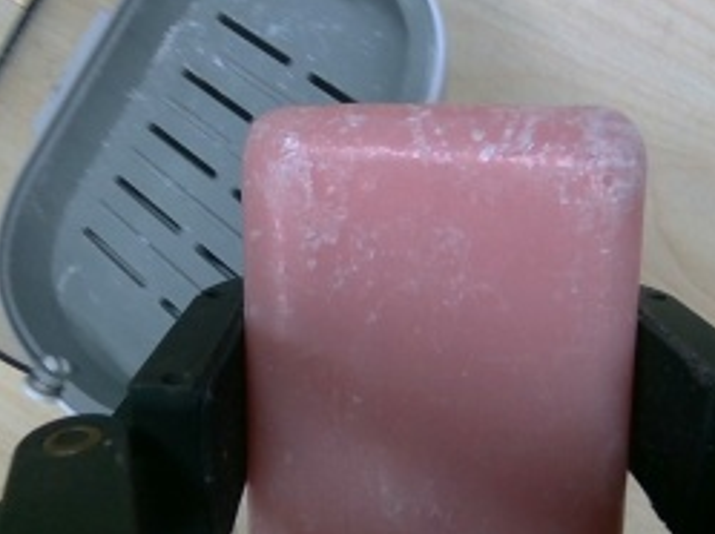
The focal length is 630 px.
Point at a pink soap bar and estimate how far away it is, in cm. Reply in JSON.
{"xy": [446, 219], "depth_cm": 7.4}
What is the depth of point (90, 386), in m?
0.151
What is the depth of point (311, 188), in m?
0.075
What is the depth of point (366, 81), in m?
0.143
